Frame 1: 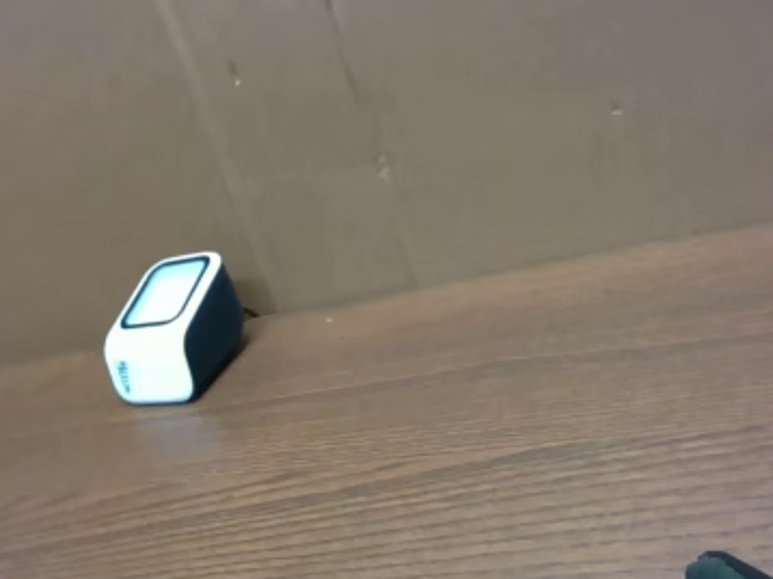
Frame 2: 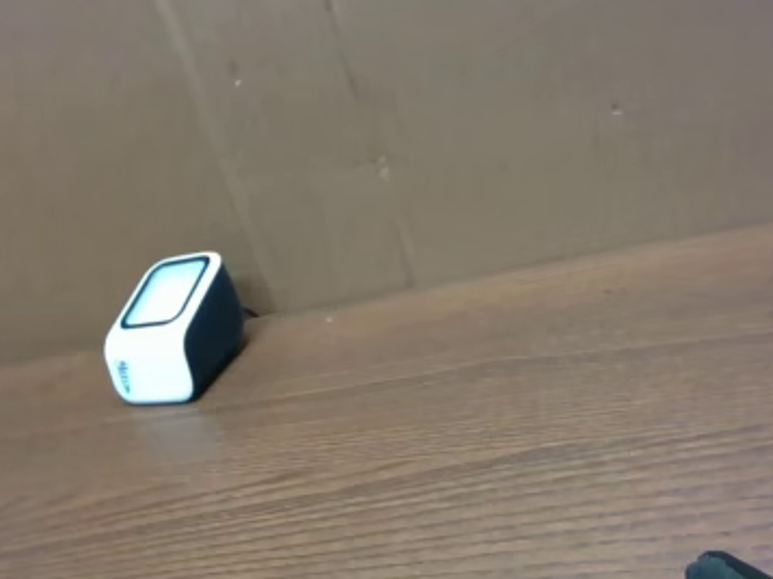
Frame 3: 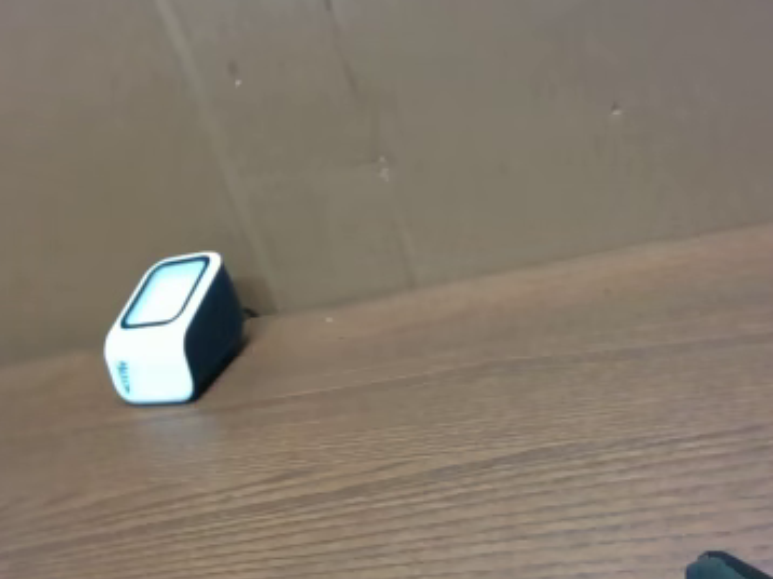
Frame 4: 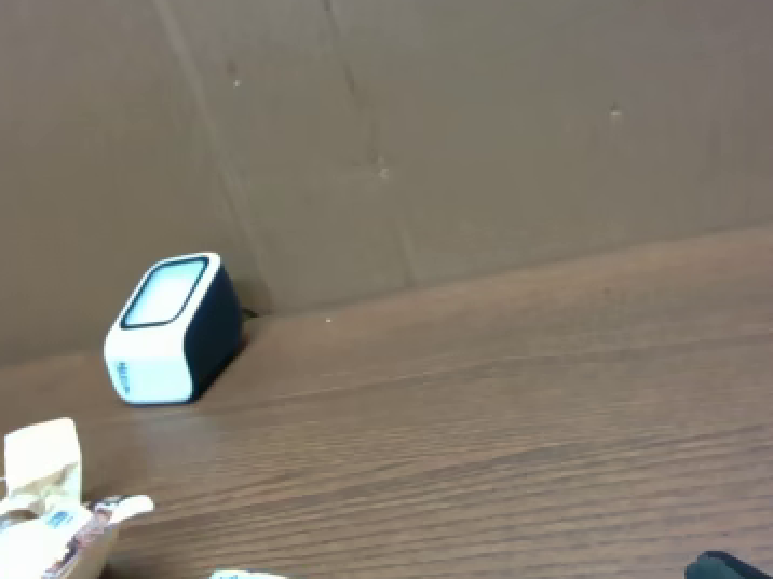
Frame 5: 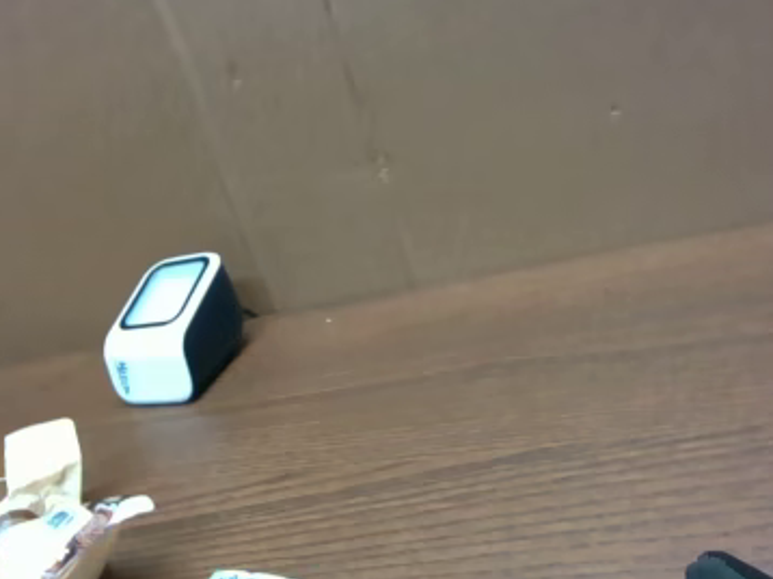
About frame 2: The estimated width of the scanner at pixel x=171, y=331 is 14.0 centimeters.
